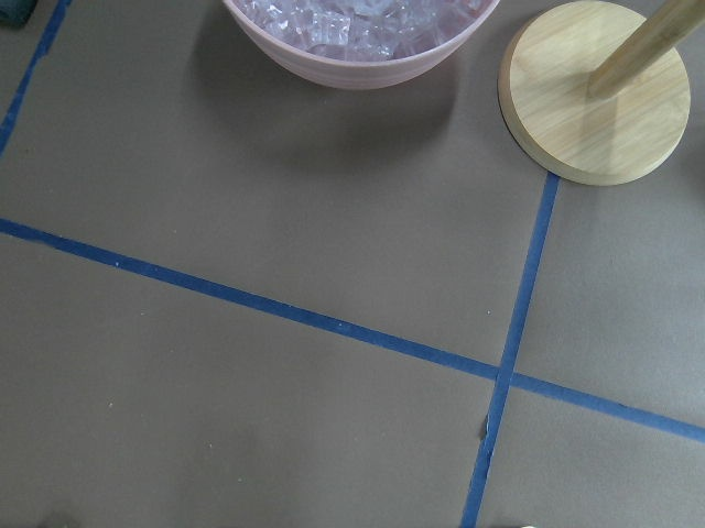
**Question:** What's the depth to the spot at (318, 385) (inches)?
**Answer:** 13.9 in, roughly.

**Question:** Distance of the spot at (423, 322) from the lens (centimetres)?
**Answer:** 36.4 cm or so.

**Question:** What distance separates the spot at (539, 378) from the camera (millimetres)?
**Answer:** It's 362 mm away.

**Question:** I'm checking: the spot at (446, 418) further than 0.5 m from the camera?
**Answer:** Nope.

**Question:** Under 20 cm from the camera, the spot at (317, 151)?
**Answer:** Nope.

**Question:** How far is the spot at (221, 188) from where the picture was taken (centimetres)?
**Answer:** I'd estimate 37.2 cm.

